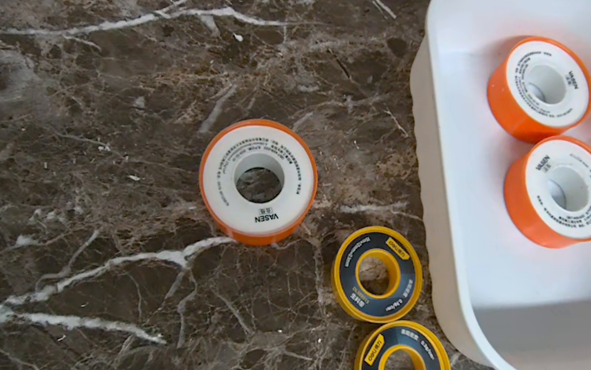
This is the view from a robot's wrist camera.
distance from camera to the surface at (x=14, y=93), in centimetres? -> 28.9 cm
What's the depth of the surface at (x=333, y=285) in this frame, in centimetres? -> 25.5 cm
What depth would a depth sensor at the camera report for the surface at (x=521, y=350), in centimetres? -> 26.1 cm
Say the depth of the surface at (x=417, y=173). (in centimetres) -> 29.9 cm
